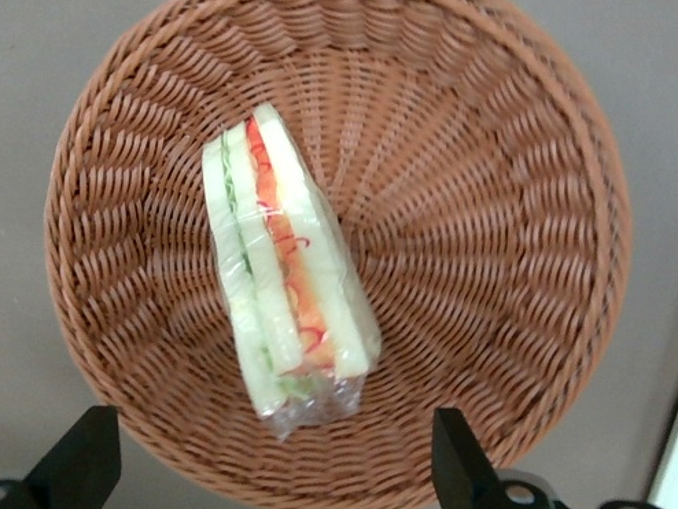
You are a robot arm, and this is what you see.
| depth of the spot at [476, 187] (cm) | 29.7 |
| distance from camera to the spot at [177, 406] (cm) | 30.6 |
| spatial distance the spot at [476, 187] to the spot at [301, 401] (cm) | 16.1 |
